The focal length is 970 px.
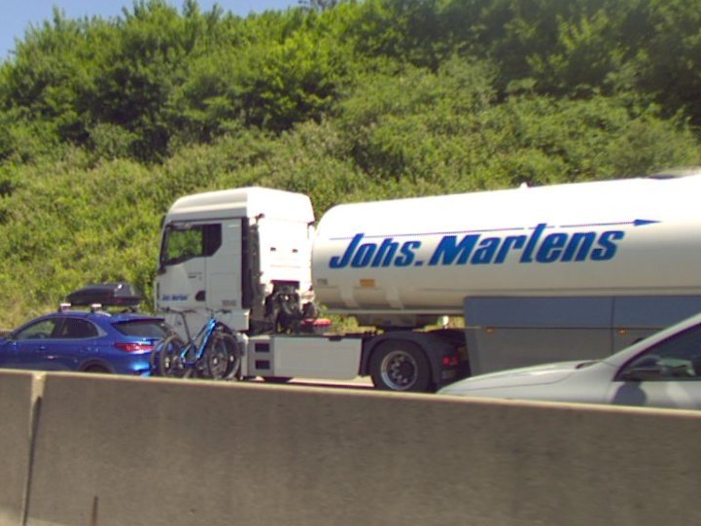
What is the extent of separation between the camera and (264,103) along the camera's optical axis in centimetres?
4093

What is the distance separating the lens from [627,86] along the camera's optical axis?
34044mm

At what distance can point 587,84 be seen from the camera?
3353cm

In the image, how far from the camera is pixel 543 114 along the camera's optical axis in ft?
110

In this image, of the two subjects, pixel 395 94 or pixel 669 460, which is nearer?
pixel 669 460

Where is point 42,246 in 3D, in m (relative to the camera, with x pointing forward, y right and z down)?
(36.49, -11.93, -0.67)

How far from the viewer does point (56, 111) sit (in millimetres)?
46938

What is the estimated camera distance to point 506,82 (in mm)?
35577

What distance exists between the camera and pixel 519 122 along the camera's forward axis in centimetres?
3285

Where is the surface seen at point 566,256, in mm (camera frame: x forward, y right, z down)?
(14718, 2907, -86)

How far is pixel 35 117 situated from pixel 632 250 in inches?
1560

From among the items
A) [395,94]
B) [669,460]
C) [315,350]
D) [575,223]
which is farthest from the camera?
[395,94]

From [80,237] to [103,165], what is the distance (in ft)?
15.2

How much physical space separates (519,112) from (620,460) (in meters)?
30.1

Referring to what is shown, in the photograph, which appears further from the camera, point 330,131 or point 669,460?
point 330,131

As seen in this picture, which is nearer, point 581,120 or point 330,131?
point 581,120

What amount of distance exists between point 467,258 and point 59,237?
2495 centimetres

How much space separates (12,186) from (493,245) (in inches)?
1276

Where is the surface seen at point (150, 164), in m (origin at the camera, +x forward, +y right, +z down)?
(40.83, -8.48, -4.10)

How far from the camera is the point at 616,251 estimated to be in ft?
47.3

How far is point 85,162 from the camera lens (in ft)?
141

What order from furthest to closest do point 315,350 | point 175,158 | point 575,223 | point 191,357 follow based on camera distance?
point 175,158 > point 315,350 > point 575,223 > point 191,357

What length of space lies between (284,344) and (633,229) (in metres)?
5.64
